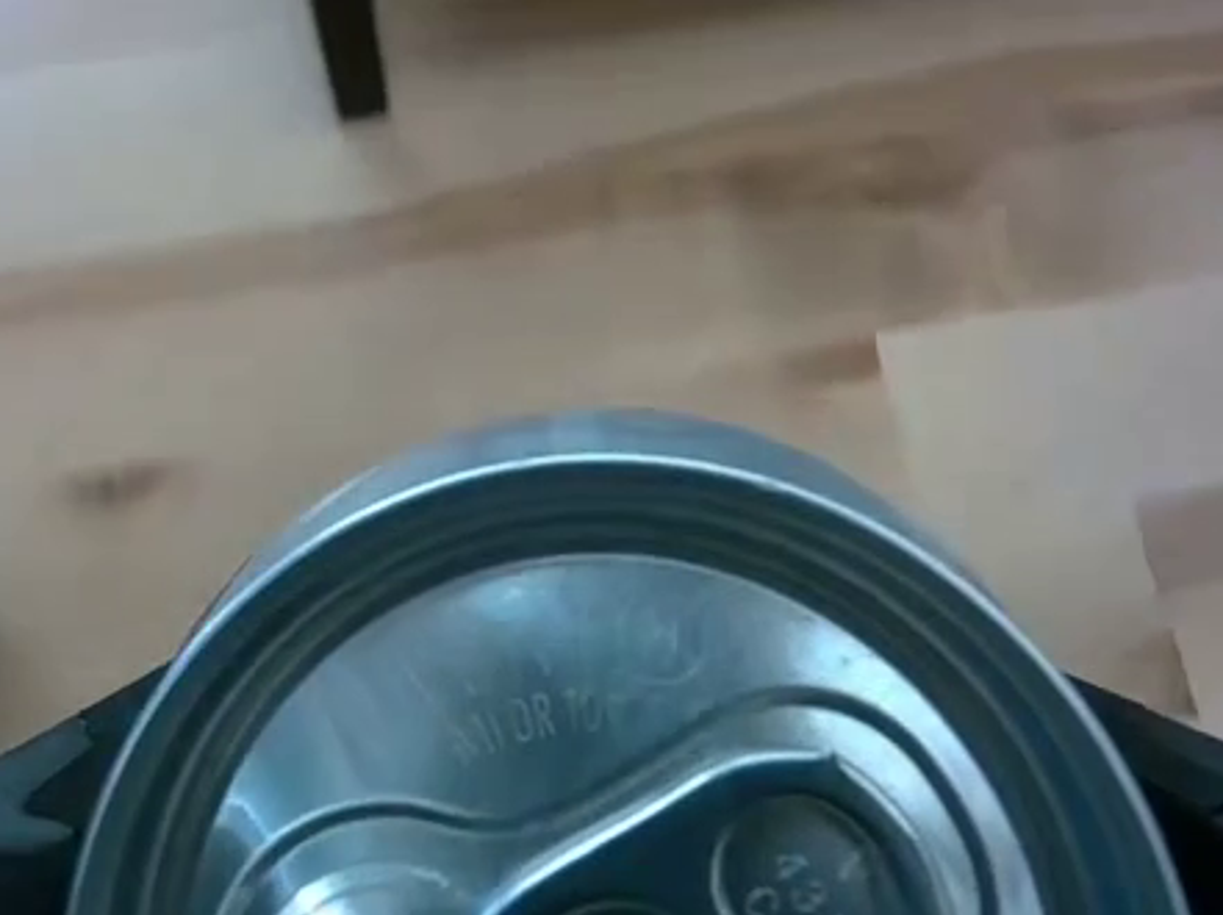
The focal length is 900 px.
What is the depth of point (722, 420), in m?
0.182
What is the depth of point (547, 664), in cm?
6.5
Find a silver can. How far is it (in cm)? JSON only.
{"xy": [605, 733], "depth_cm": 6.3}
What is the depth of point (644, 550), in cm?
6.8
